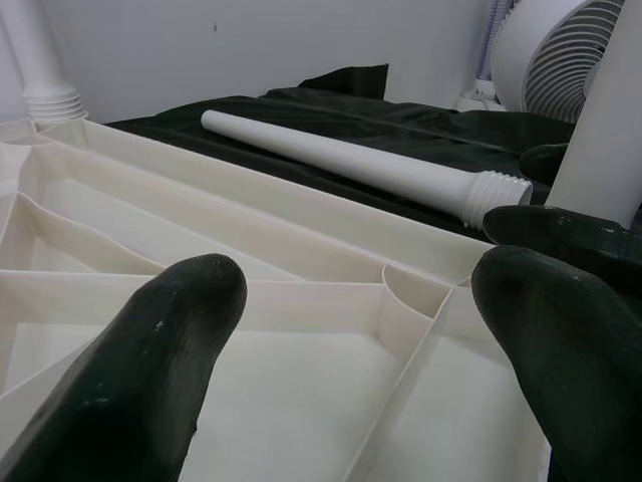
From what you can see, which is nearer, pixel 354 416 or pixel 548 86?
pixel 354 416

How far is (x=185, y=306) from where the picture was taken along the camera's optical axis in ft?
0.236

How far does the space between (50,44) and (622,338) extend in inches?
18.39

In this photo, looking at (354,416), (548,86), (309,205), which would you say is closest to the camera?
(354,416)

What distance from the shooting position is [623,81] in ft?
0.615

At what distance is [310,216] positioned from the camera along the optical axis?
27.8 centimetres

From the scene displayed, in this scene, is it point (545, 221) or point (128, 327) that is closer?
point (128, 327)

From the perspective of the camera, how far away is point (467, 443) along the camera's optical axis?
5.99 inches

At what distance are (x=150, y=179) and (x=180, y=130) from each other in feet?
0.642

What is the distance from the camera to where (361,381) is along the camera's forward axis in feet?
0.608

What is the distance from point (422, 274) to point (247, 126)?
1.023 ft

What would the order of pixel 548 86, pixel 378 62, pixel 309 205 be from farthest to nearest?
pixel 378 62, pixel 548 86, pixel 309 205

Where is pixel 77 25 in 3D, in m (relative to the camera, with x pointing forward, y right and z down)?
(0.412, -0.243, -0.218)

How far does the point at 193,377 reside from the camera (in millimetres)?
72

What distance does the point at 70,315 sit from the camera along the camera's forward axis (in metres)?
0.206

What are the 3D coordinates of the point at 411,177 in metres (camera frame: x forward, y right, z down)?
(0.360, 0.082, -0.056)

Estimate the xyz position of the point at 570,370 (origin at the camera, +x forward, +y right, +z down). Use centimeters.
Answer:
(7.0, 4.4, 2.2)

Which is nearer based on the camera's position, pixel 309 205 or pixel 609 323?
pixel 609 323

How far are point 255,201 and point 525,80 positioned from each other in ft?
1.732

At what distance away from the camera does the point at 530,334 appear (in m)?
0.080

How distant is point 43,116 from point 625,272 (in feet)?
1.540

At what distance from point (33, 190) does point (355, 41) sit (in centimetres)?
67.2

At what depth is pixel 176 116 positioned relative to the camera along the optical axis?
1.708ft
